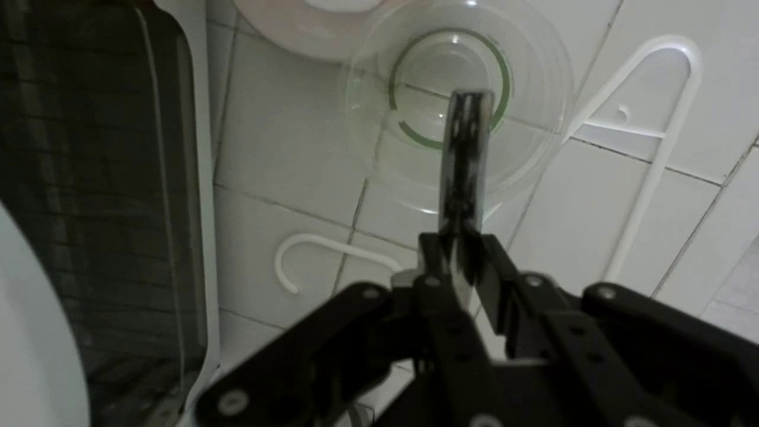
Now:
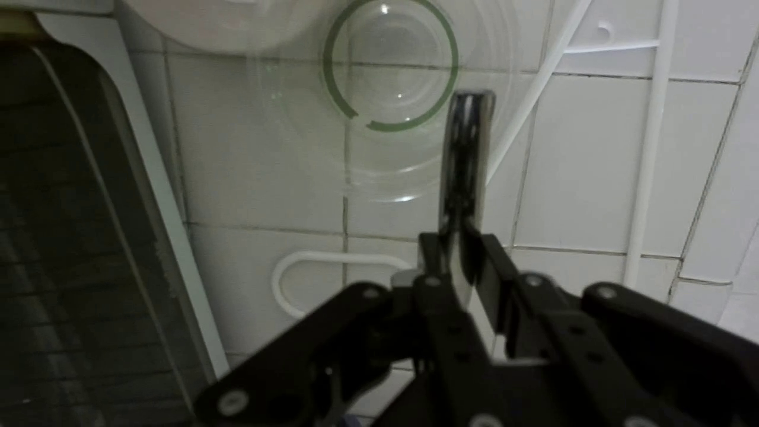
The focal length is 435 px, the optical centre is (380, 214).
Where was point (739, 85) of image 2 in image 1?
[721, 187]
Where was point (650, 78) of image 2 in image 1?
[650, 162]
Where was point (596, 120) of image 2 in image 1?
[596, 186]
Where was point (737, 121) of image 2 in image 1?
[712, 217]
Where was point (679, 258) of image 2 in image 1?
hidden
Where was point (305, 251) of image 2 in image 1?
[313, 234]
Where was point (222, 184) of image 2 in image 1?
[253, 157]
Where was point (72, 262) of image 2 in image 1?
[105, 194]
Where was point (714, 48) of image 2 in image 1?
[708, 152]
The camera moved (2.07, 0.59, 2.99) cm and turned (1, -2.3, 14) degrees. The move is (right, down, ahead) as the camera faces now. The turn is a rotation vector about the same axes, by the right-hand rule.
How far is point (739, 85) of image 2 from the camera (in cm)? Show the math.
Same point in image 1: (721, 187)
Lens distortion: small
Without the rotation = (721, 187) rotated by (-1, 2.3, -14) degrees = (733, 108)
Disparity in y = 108 − 85 = 23 px
Pixels from centre = 108 − 214 = -106 px
Depth = (focal length × move down − pixels from centre × move ahead) ÷ disparity = (435 × 0.59 − (-106) × 2.99) ÷ 23 = (256.65 − (-316.94)) ÷ 23 = 573.59 ÷ 23 = 24.9 cm
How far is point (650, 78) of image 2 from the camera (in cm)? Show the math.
Same point in image 1: (650, 162)
Lens distortion: small
Without the rotation = (650, 162) rotated by (-1, 2.3, -14) degrees = (653, 101)
Disparity in y = 101 − 78 = 23 px
Pixels from centre = 101 − 214 = -113 px
Depth = (focal length × move down − pixels from centre × move ahead) ÷ disparity = (435 × 0.59 − (-113) × 2.99) ÷ 23 = (256.65 − (-337.87)) ÷ 23 = 594.52 ÷ 23 = 25.8 cm
